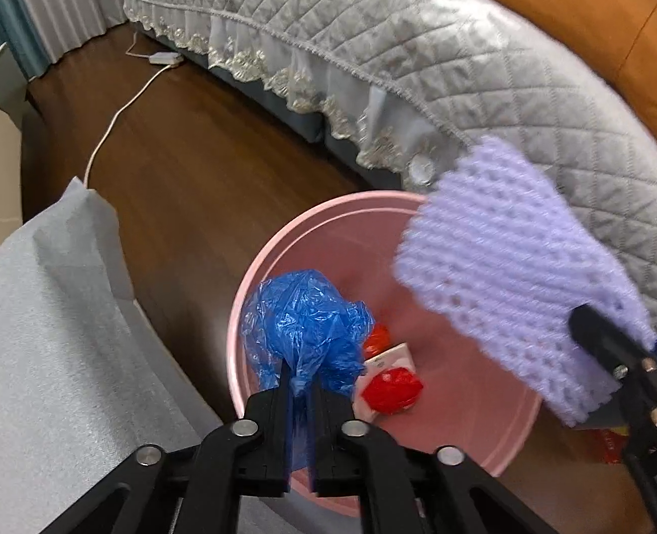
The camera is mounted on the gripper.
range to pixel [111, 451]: 12.3 centimetres
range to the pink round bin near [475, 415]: 24.5 centimetres
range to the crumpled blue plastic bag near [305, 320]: 11.3 centimetres
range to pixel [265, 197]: 57.7 centimetres
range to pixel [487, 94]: 23.0 centimetres
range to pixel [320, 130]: 53.0 centimetres
